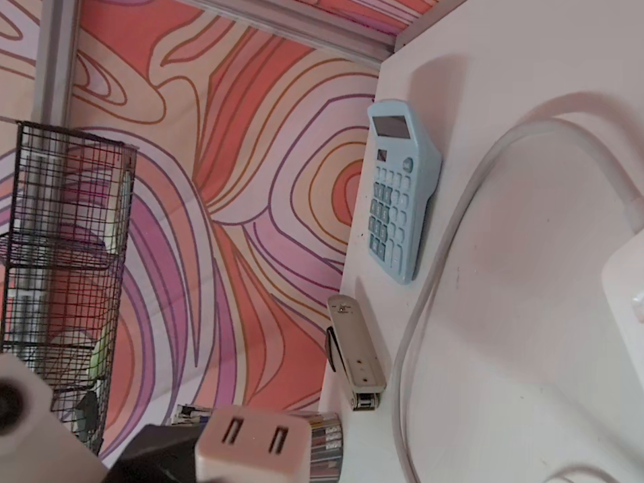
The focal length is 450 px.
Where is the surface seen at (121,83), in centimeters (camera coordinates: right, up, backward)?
(-24.2, 18.2, -61.4)

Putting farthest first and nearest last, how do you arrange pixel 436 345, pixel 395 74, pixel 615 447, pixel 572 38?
pixel 395 74, pixel 436 345, pixel 572 38, pixel 615 447

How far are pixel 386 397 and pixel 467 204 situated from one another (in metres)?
0.196

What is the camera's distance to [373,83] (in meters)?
0.662

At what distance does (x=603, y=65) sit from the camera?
21.6 centimetres

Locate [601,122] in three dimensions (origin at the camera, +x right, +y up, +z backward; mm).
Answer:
(139, 55, -210)

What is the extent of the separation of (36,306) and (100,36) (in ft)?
1.034

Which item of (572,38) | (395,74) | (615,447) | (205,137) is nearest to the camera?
(615,447)

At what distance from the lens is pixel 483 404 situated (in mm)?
266

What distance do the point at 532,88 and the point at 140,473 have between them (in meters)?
0.297

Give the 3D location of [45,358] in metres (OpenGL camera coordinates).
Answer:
(-0.330, -0.135, -0.596)

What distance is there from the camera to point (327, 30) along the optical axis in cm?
60.8

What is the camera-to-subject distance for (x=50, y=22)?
1.875 ft

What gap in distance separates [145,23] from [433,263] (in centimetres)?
47.9

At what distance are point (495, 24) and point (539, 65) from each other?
0.081 metres

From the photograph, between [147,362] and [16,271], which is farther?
[147,362]

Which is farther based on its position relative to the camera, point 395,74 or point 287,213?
point 287,213

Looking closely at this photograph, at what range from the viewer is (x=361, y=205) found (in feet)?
1.970

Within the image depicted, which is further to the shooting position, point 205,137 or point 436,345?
point 205,137

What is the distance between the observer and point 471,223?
31.9 cm

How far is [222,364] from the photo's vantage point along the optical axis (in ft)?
2.187

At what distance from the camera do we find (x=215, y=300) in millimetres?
656

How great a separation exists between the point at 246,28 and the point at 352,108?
0.167 metres
